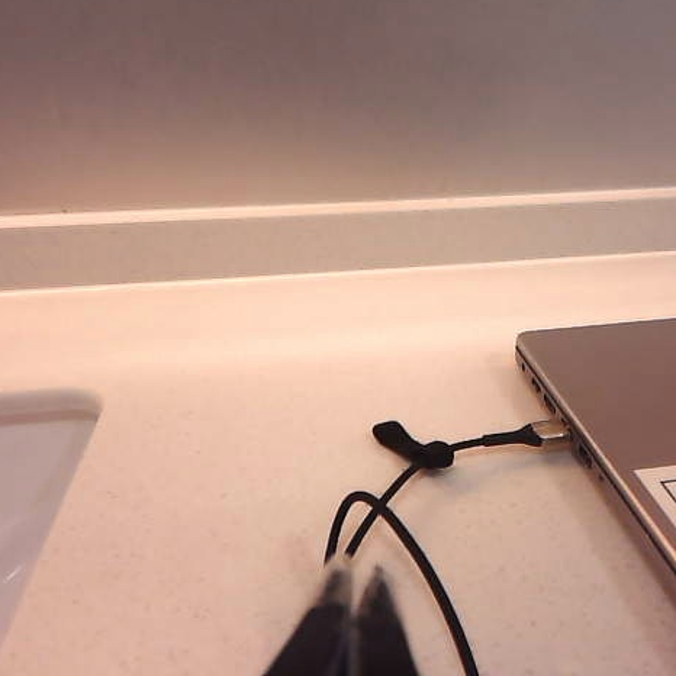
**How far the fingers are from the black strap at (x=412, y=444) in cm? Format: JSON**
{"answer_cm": 21.2}

